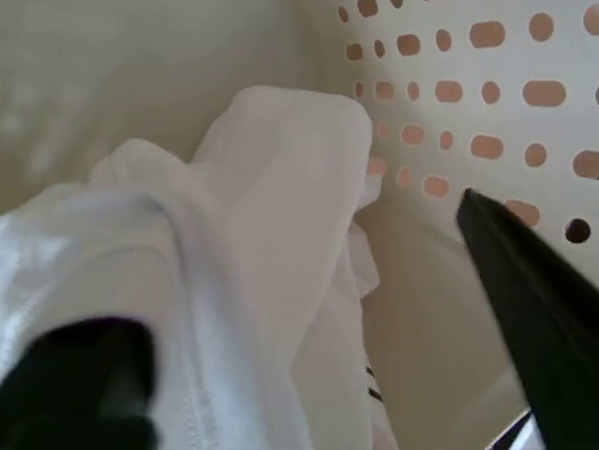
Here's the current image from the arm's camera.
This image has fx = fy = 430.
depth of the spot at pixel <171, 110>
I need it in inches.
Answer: It's 13.7 in away.
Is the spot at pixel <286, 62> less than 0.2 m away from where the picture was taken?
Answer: no
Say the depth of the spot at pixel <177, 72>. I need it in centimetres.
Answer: Somewhere near 34.5 cm.
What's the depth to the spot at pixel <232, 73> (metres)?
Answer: It's roughly 0.363 m from the lens.
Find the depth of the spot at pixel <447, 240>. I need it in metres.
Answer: Roughly 0.271 m.
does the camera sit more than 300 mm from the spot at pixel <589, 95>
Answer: no
